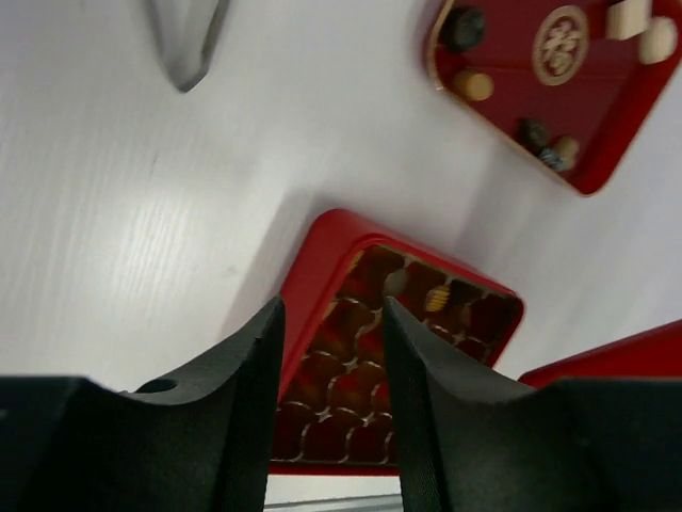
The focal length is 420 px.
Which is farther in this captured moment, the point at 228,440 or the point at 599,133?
the point at 599,133

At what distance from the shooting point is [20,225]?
21.9 centimetres

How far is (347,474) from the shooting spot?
0.327m

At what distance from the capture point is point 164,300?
267 millimetres

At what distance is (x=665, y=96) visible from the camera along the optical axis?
40.0cm

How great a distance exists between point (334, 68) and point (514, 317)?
23.6cm

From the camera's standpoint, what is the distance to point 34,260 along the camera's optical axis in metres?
0.228

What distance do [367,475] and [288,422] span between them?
0.318ft

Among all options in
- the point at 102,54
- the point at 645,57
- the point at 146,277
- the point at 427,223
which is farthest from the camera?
the point at 645,57

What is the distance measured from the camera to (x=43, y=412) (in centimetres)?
3.2

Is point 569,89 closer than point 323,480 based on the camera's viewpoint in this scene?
Yes

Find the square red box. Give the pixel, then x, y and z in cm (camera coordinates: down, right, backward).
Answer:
(309,277), at (1.3, -2.1, -27.1)

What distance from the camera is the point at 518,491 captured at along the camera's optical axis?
0.150 ft

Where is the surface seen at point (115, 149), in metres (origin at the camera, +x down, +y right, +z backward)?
(-0.058, -0.122, -0.224)

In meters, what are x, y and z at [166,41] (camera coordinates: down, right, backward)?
(-0.113, -0.091, -0.215)

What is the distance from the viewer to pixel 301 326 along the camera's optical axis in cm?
26.2

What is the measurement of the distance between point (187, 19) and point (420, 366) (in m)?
0.217

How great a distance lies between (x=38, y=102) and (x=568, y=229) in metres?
0.432
